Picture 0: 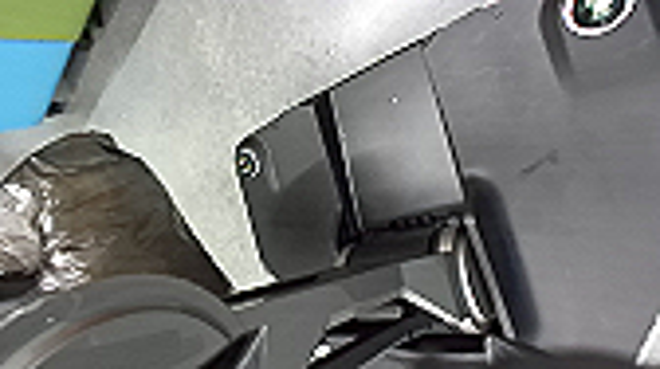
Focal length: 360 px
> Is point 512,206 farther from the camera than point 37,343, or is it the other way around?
point 512,206
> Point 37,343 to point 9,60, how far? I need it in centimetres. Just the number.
142.2
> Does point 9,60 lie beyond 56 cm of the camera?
Yes
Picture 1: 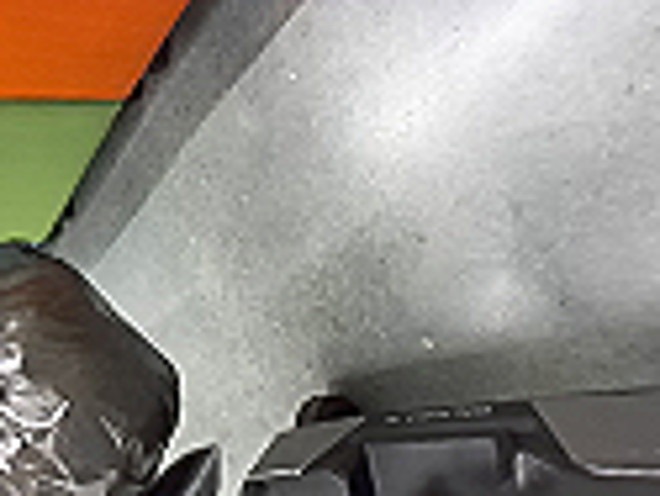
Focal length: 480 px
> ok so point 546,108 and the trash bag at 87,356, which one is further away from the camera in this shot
point 546,108
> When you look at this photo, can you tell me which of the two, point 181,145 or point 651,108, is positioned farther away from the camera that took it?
point 181,145
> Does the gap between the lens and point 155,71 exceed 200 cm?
No
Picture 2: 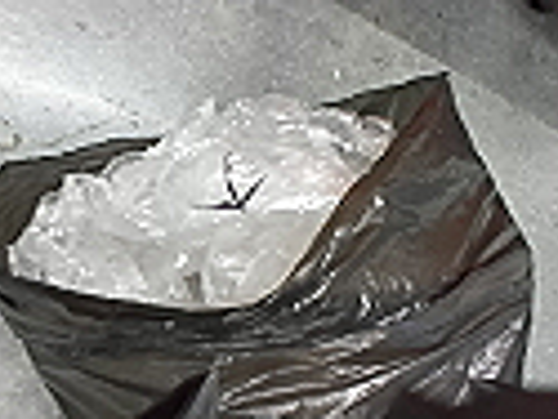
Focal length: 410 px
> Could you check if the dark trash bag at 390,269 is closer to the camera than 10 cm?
No
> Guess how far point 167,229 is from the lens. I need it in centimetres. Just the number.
16.4
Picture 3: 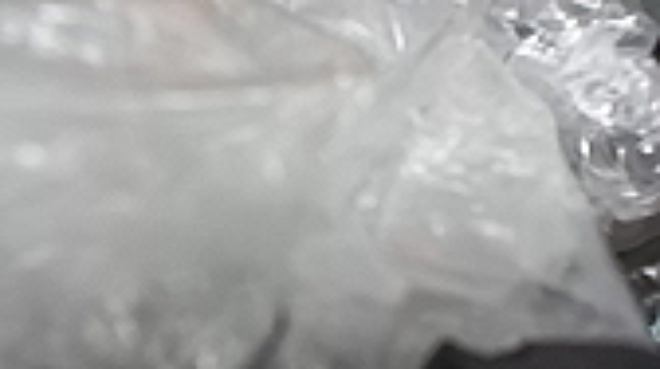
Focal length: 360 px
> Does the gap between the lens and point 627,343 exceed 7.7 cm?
Yes
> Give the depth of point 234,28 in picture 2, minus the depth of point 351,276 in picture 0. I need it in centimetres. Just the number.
7.1
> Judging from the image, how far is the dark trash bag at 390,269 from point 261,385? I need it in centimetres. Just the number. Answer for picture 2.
7.0
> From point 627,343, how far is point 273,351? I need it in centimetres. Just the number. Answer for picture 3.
11.8
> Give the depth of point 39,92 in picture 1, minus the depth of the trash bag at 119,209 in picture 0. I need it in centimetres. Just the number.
44.9
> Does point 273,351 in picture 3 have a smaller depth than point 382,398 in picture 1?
Yes
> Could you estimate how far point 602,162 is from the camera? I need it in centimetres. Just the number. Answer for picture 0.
36.2
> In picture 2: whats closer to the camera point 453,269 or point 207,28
point 453,269
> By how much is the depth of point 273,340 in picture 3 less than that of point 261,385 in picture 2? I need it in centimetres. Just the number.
2.2
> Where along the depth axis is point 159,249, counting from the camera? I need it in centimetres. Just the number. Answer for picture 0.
36.1
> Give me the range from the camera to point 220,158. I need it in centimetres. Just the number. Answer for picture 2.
16.7
